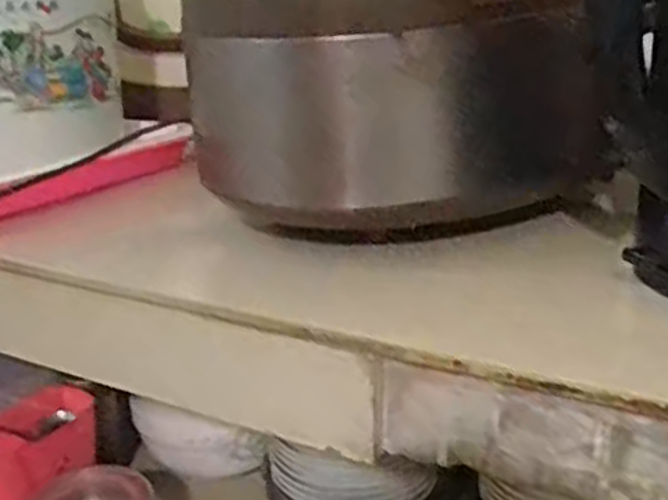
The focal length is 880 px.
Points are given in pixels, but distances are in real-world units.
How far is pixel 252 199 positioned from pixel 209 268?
25.7 cm

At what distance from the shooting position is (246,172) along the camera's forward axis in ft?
2.00

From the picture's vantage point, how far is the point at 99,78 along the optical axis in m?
0.81

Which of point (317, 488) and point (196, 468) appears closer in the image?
point (317, 488)

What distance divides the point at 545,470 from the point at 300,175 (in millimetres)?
259

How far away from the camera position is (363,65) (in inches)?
21.31

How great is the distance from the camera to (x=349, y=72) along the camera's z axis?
547 mm

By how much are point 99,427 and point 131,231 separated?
29.7 centimetres

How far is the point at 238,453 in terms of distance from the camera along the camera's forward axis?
3.210 feet

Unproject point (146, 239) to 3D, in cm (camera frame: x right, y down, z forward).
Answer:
(-17.5, -1.0, 81.4)

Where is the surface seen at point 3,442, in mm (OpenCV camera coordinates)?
(-337, 196, 891)

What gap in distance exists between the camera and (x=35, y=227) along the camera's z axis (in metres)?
0.72

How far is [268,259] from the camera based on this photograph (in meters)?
0.82

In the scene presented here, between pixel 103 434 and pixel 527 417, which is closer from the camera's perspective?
pixel 527 417

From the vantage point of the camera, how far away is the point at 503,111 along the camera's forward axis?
0.60 m

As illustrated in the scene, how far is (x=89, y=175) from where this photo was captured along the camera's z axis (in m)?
0.74

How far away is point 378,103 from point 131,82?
521 millimetres

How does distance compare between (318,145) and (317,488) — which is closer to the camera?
(318,145)

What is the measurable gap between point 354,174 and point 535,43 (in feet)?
0.48

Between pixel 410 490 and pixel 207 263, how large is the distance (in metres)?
0.31

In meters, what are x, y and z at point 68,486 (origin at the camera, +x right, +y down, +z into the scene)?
(-0.260, 0.232, 0.862)

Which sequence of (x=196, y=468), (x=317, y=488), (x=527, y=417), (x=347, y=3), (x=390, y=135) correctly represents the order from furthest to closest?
(x=196, y=468) > (x=317, y=488) > (x=390, y=135) > (x=347, y=3) > (x=527, y=417)

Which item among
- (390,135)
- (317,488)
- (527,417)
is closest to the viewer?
(527,417)
